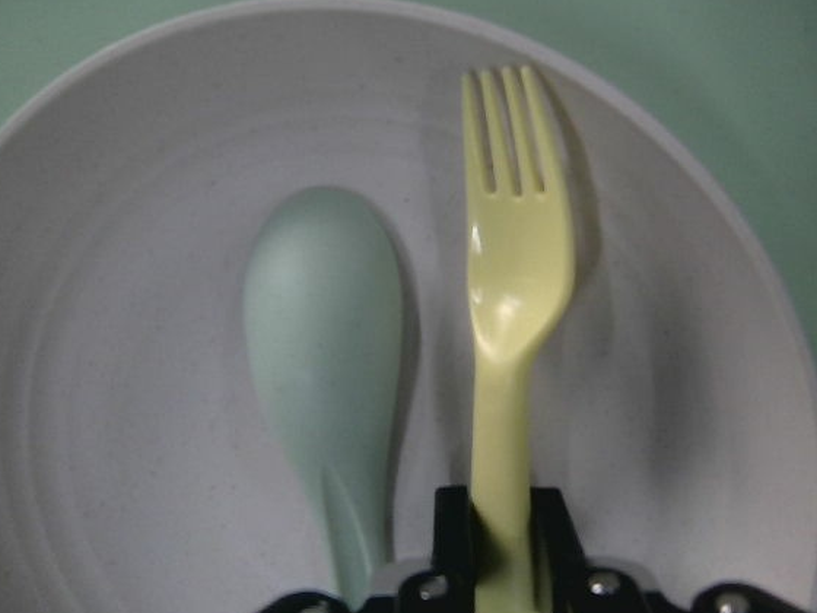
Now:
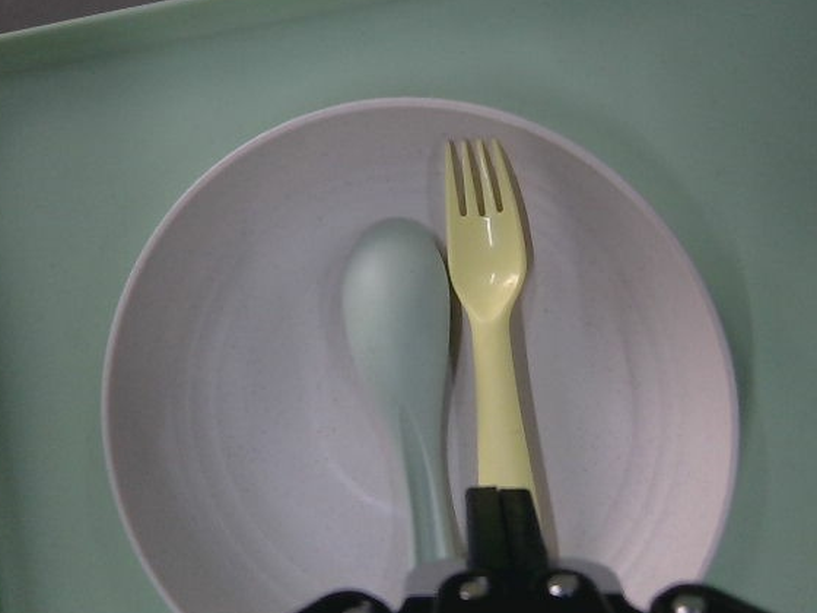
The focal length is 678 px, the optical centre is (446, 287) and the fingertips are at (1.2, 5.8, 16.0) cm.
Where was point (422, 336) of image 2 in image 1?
[357, 366]
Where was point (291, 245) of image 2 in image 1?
[170, 222]
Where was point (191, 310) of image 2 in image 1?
[24, 310]
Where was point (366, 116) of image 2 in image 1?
[278, 22]
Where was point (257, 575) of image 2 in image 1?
out of view
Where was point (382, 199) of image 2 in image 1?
[306, 159]
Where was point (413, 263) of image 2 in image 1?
[347, 258]
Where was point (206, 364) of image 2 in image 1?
[50, 387]
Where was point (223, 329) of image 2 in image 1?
[75, 338]
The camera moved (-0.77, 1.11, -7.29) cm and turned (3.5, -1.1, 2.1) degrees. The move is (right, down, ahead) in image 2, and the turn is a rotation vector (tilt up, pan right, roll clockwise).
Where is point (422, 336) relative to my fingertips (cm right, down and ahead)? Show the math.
In image 1: (357, 366)
Lens distortion: small
With the camera's turn undone = (357, 366) rotated by (-3.5, 1.1, -2.1) degrees = (373, 411)
Shift in y = 411 - 336 = 75 px
Pixels from centre = 411 - 287 = 124 px
Depth = (focal length * move down - pixels from centre * move ahead) / shift = (678 * 1.11 - 124 * (-7.29)) / 75 = (752.58 - (-903.96)) / 75 = 1656.54 / 75 = 22.1 cm
Right of the camera = (x - centre x) * depth / focal length = (422 - 446) * 22.1 / 678 = -0.8 cm
Down from the camera = (y - centre y) * depth / focal length = (336 - 287) * 22.1 / 678 = 1.6 cm
From the fingertips = (right, down, depth) - fingertips = (-0.8, 1.6, 22.1) - (1.2, 5.8, 16.0) = (-2.0, -4.2, 6.1) cm
Between the fingers? no
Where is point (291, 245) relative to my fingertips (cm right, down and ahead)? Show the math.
In image 1: (170, 222)
Lens distortion: small
With the camera's turn undone = (170, 222) rotated by (-3.5, 1.1, -2.1) degrees = (185, 274)
Shift in x = 185 - 291 = -106 px
Pixels from centre = 185 - 446 = -261 px
Depth = (focal length * move right - pixels from centre * move ahead) / shift = (678 * (-0.77) - (-261) * (-7.29)) / (-106) = (-522.06 - 1902.69) / (-106) = -2424.75 / (-106) = 22.9 cm
Right of the camera = (x - centre x) * depth / focal length = (291 - 446) * 22.9 / 678 = -5.2 cm
Down from the camera = (y - centre y) * depth / focal length = (245 - 287) * 22.9 / 678 = -1.4 cm
From the fingertips = (right, down, depth) - fingertips = (-5.2, -1.4, 22.9) - (1.2, 5.8, 16.0) = (-6.4, -7.2, 6.9) cm
Between the fingers? no
